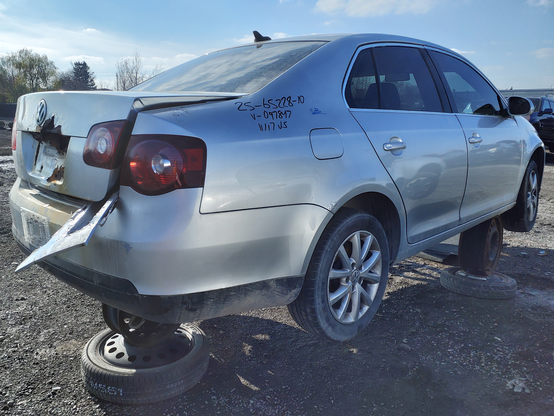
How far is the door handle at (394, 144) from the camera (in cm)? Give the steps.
Endpoints: (383, 146), (405, 144)
Real span ≈ 10.5 cm
Span in pixels = √((405 − 383)² + (146 − 144)²) = 22 px
Focal length ≈ 420 px
Distance = focal length × real span ÷ span in pixels = 420 × 10.5 ÷ 22 = 200.5 cm
